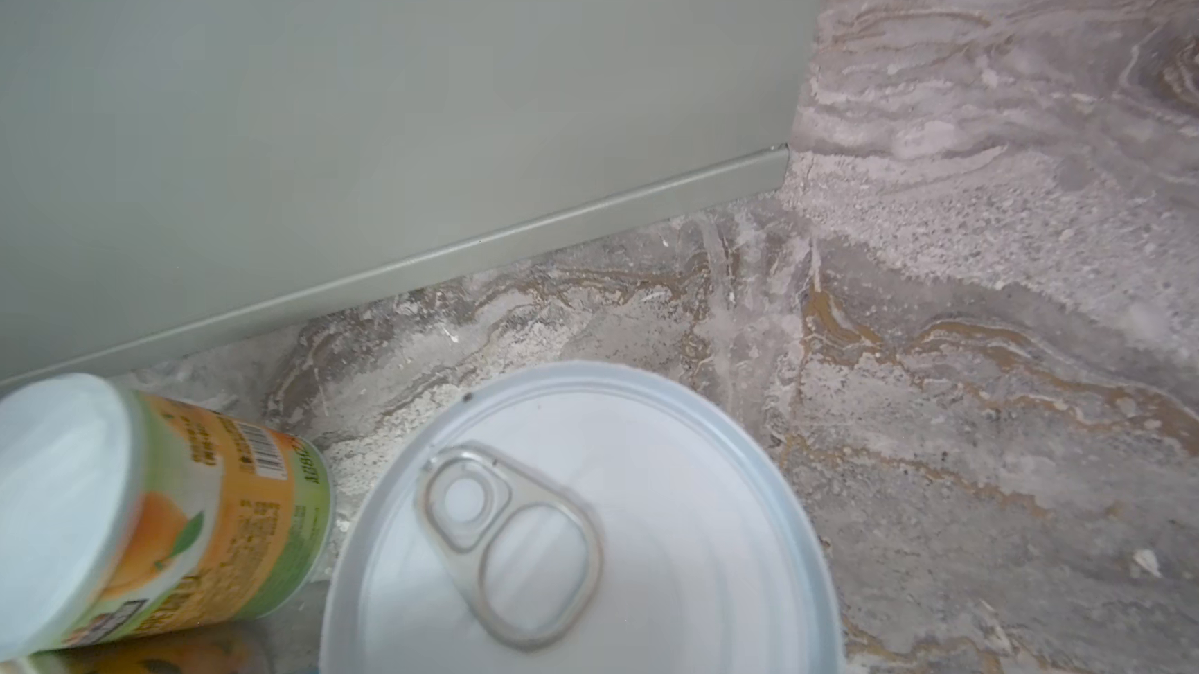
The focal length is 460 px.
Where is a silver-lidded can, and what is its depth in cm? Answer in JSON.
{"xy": [583, 625], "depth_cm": 6.9}
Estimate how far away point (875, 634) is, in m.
0.142
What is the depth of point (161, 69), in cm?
12.5
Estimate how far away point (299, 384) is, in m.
0.231
